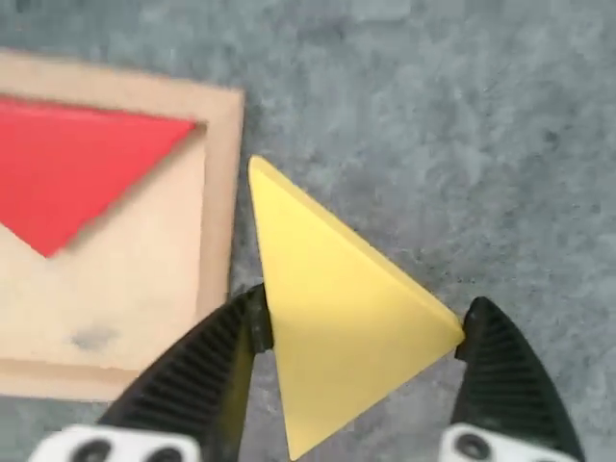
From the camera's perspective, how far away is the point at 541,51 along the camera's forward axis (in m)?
0.144

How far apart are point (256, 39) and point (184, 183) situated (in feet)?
0.176

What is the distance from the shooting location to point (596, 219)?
17.2 centimetres

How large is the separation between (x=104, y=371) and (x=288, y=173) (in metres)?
0.114

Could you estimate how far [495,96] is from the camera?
150 mm

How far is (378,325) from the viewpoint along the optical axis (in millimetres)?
114

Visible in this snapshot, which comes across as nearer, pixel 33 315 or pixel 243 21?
pixel 243 21

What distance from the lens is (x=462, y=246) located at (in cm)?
17.4

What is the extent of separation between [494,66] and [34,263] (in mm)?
176

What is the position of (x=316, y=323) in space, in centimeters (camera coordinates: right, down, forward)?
(0.3, 2.6, 11.7)

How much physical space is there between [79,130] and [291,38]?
0.072 meters

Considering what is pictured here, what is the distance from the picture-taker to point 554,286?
0.608 ft

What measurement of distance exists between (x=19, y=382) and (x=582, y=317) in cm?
24.3

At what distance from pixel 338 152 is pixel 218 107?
0.044 m

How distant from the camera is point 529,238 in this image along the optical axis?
175 mm

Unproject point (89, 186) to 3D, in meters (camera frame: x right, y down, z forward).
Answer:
(-0.071, -0.013, 0.145)

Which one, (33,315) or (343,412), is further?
(33,315)

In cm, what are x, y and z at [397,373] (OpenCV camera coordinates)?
(2.6, 4.1, 12.1)

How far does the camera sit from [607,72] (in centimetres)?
14.9

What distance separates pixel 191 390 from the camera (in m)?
0.087

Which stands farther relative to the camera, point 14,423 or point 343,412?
point 14,423
